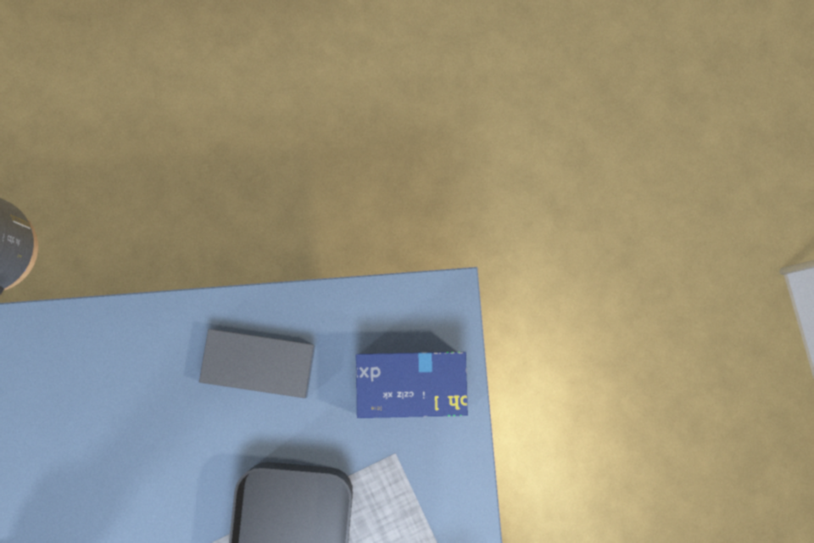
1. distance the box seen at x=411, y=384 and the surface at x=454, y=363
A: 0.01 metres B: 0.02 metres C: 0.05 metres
C
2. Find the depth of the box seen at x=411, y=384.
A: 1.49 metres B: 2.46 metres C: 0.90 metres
C
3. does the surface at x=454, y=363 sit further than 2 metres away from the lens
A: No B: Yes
A
